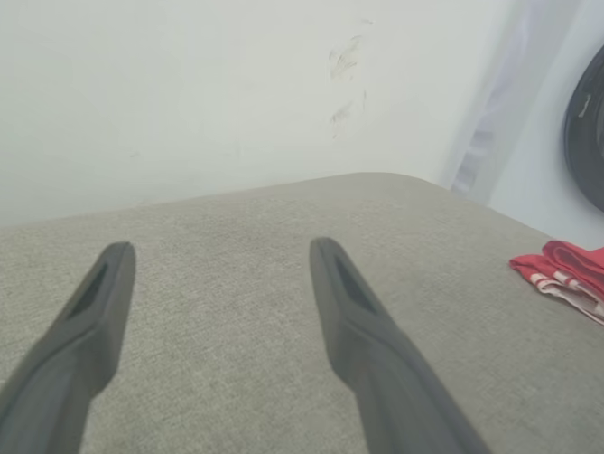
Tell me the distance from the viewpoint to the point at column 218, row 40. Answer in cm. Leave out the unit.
53.5
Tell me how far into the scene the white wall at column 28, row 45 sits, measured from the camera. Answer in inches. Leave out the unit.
15.5
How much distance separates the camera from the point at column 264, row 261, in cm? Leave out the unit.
31.0
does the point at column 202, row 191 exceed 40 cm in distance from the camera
yes
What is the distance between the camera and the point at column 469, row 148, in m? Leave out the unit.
1.123
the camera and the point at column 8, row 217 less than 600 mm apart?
yes
